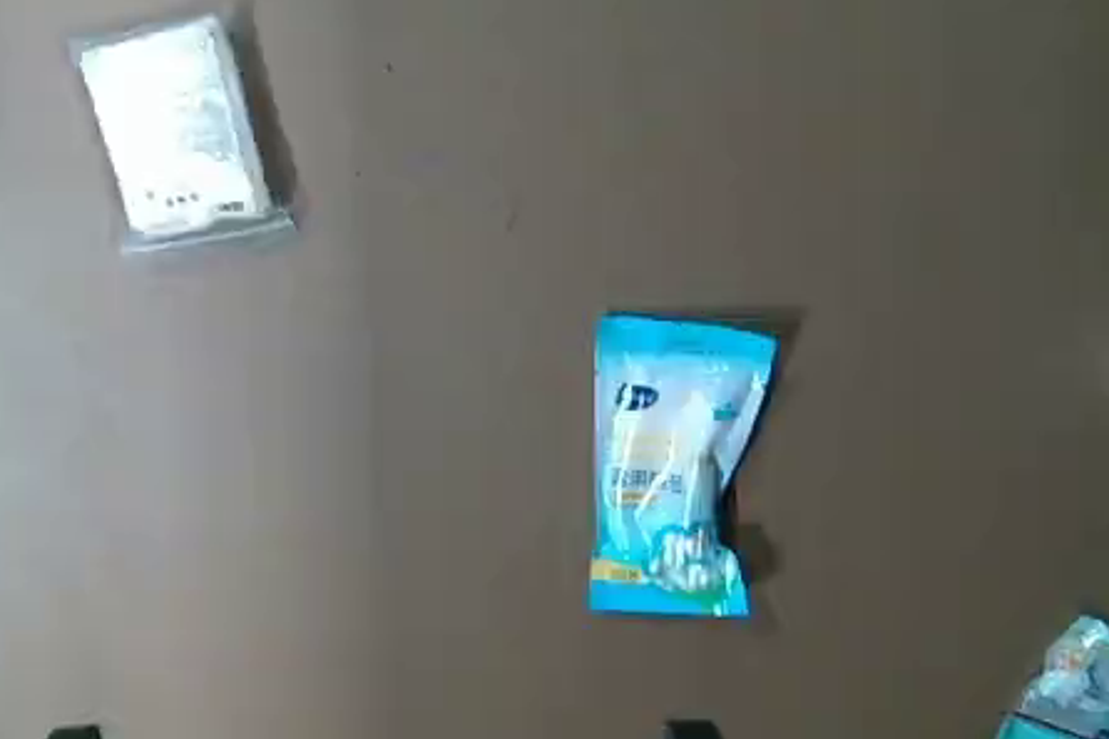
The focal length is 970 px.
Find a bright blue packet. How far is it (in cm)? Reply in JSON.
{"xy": [675, 459], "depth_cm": 52.9}
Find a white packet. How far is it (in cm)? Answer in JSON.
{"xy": [182, 130], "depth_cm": 48.1}
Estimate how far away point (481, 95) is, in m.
0.492
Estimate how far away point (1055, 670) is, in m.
0.570
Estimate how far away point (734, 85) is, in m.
0.485
